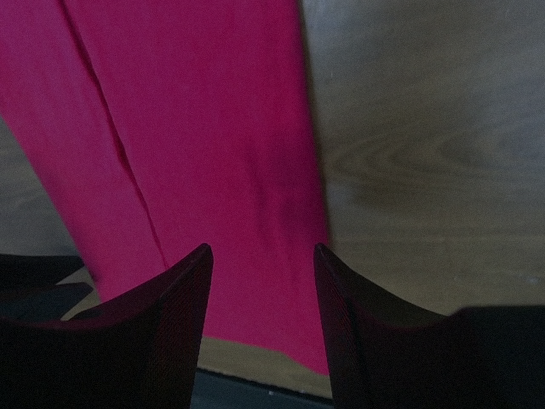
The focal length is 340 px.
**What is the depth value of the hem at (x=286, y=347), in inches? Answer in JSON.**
{"result_in": 9}

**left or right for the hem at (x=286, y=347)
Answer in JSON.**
{"result": "right"}

